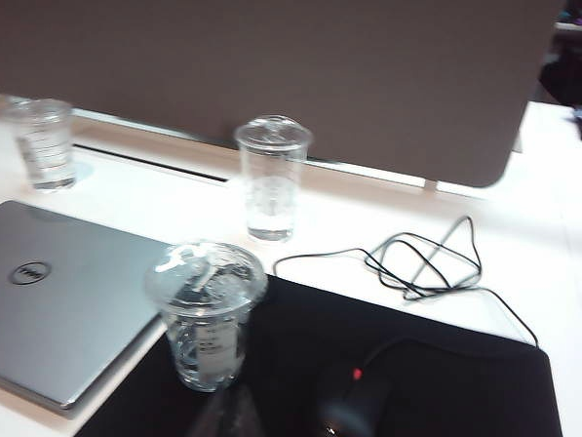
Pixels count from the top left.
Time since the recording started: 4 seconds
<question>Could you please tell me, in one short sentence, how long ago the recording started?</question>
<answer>The recording started 4 seconds ago.</answer>
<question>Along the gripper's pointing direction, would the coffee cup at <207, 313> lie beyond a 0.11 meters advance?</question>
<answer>Yes</answer>
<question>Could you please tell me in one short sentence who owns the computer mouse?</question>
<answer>I can't tell from the photo who owns the mouse.</answer>
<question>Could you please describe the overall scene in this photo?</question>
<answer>The photo shows a white desk with a closed silver laptop, some clear plastic cups with lids, and a black mat with a dark mouse on it. A thin black cable lies loosely tangled on the desk, and a large dark panel stands behind everything. The image is slightly blurry and brightly lit.</answer>
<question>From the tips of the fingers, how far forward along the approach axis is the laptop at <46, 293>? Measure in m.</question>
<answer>0.295 meters</answer>
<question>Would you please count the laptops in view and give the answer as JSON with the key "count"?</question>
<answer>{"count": 1}</answer>
